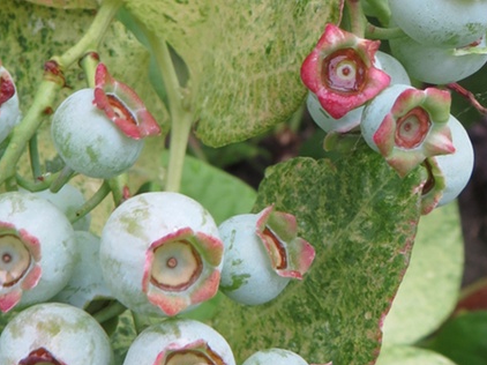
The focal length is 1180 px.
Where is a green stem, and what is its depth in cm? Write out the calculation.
Pixel: (174, 110)
Opposite edges: (159, 36), (180, 187)
Span in pixels = sqrt((180 - 159)^2 + (187 - 36)^2) = 152 px
Physical span: about 1.6 cm
Depth = focal length * physical span / span in pixels = 1180 * 1.6 / 152 = 12.4 cm
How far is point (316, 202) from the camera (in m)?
0.105
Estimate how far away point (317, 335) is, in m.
0.105
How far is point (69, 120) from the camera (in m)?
0.098
